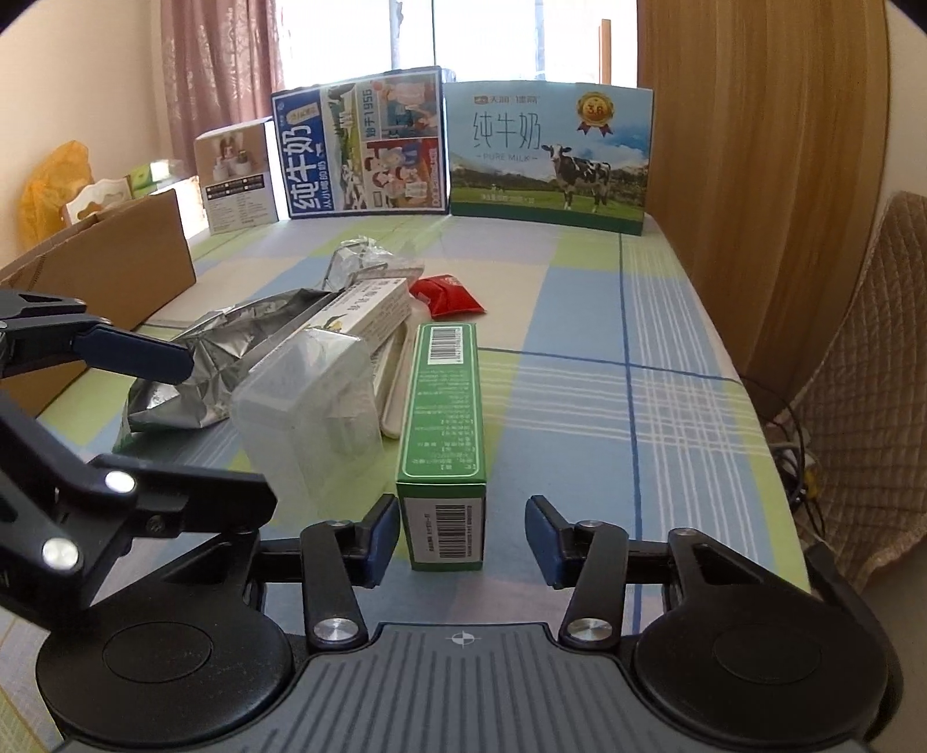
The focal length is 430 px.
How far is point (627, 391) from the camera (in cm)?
26.4
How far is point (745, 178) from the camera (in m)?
0.53
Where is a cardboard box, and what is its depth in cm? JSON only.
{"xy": [110, 272], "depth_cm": 32.5}
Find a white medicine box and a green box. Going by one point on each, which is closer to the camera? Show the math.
White medicine box: at (371, 307), depth: about 25.2 cm
Green box: at (444, 429), depth: about 15.1 cm
Comparison: 15.1 < 25.2
Closer to the camera: green box
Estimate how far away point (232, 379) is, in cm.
25.5
